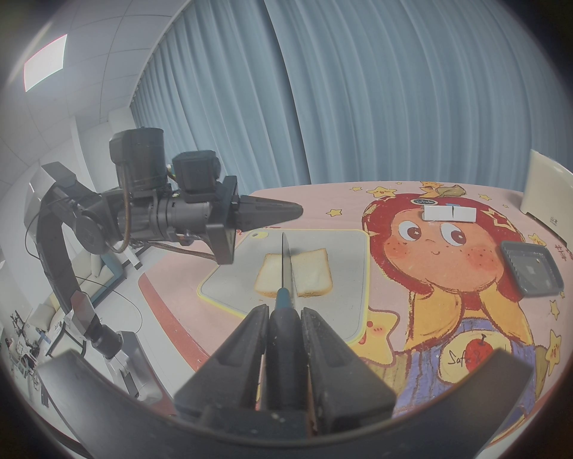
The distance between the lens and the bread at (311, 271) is twenty centimetres.
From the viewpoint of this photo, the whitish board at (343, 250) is twenty-three centimetres away.
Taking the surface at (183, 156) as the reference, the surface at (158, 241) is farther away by three centimetres.
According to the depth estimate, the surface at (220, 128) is one hundred twenty centimetres from the camera.
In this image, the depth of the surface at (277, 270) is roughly twenty-two centimetres.
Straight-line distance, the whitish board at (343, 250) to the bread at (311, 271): seven centimetres.
